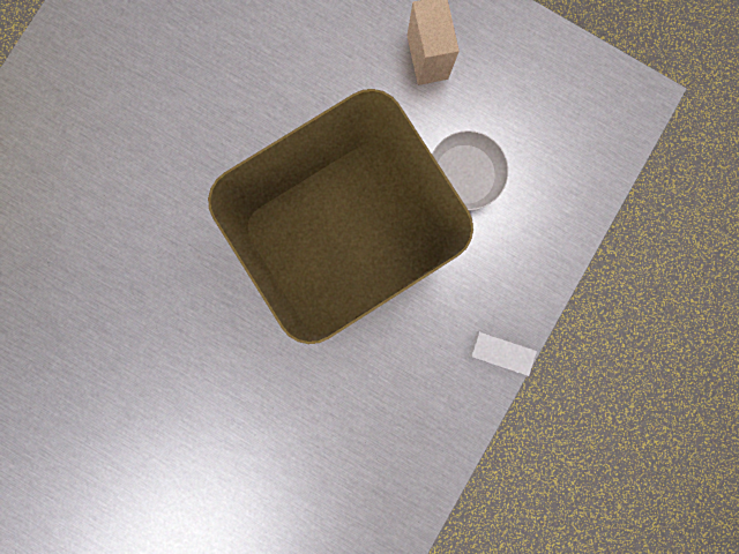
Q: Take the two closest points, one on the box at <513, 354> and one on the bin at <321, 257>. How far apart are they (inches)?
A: 4.4
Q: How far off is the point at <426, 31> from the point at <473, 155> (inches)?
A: 7.3
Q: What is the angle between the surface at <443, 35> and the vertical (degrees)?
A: 90
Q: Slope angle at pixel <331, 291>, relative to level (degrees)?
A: 0
